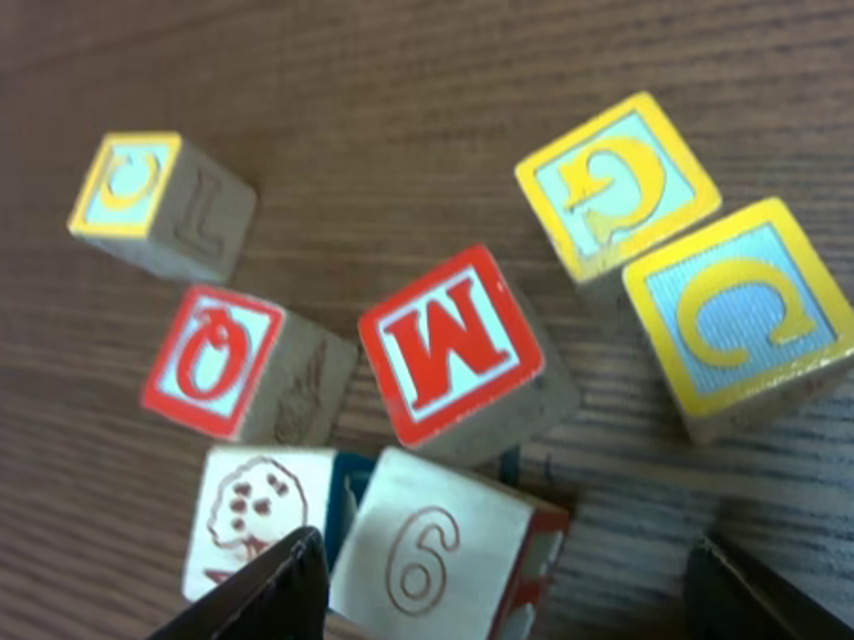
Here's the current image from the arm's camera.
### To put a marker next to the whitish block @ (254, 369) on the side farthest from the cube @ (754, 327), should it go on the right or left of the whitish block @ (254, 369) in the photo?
Left

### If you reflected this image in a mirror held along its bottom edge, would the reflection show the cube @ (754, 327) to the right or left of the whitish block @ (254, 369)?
Right

